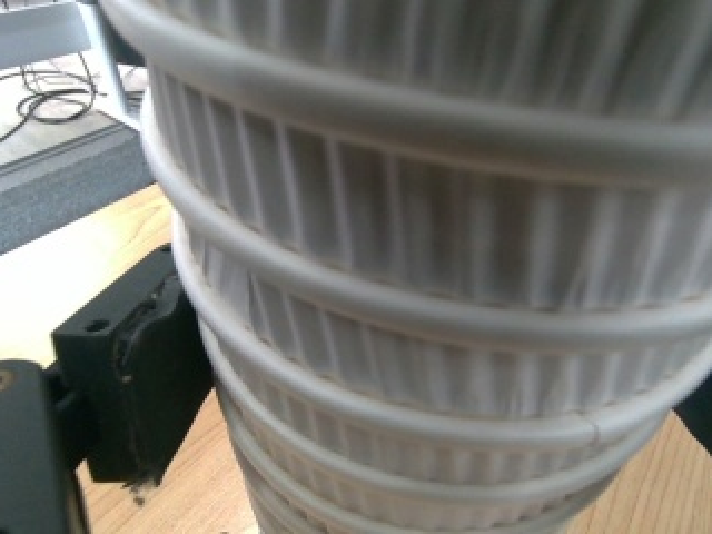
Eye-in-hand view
pixel [125, 183] distance to camera = 4.9 feet
pixel [14, 270] depth estimate = 1.1 feet
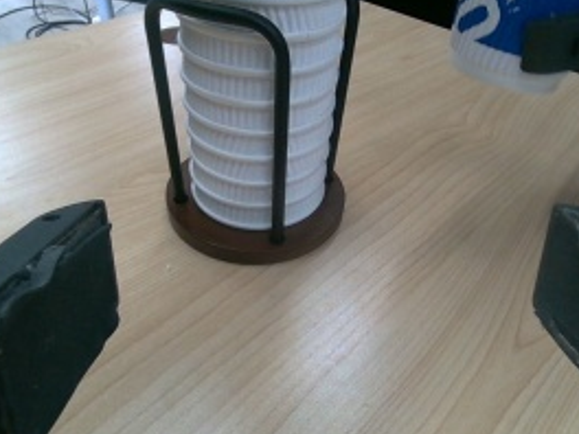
pixel [178, 242] distance to camera = 0.9 feet
pixel [200, 132] depth estimate = 0.8 feet
